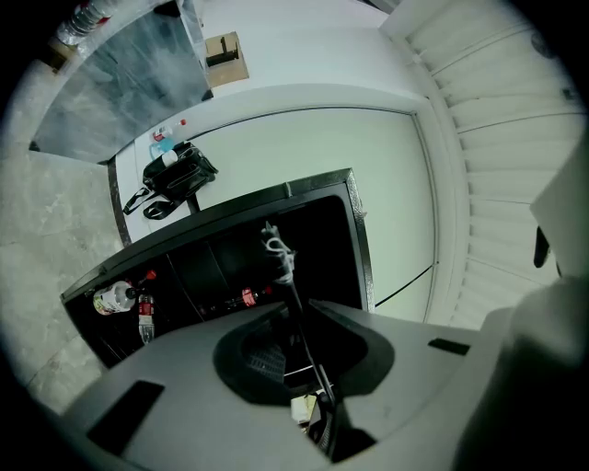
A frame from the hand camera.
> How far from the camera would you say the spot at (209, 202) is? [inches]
Approximately 29 in
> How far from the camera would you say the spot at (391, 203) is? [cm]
Approximately 99 cm
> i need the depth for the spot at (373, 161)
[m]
Approximately 0.91 m
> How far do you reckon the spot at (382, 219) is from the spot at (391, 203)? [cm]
Approximately 17 cm
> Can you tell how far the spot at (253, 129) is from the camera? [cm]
Approximately 73 cm
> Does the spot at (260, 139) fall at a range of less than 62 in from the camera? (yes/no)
Yes
